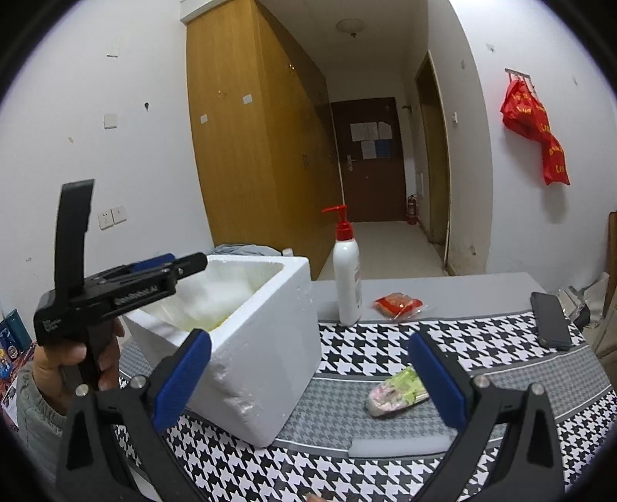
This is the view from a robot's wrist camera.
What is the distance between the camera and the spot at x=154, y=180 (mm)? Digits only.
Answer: 1117
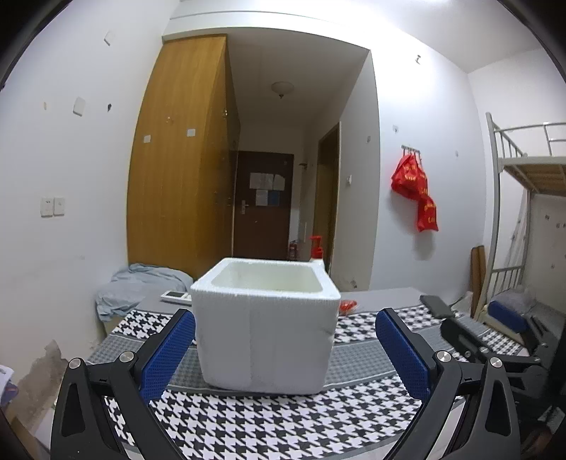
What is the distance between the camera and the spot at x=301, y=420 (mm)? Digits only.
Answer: 216
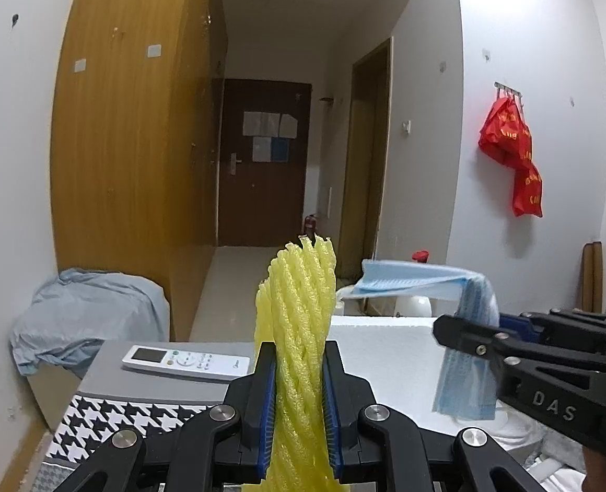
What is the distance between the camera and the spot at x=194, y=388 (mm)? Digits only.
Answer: 390
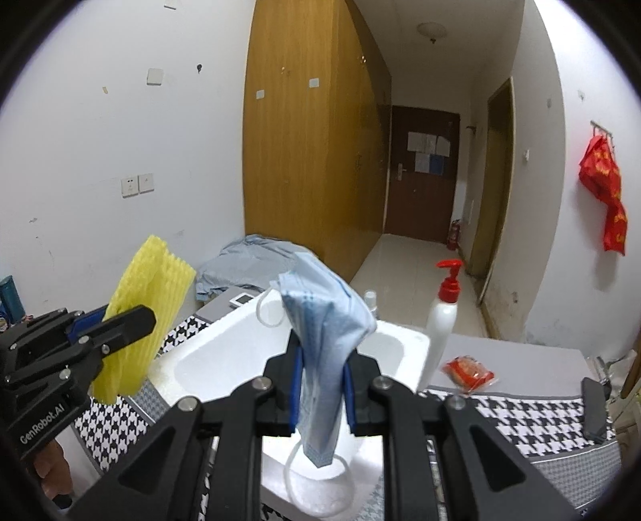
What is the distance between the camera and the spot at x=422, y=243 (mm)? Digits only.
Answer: 3430
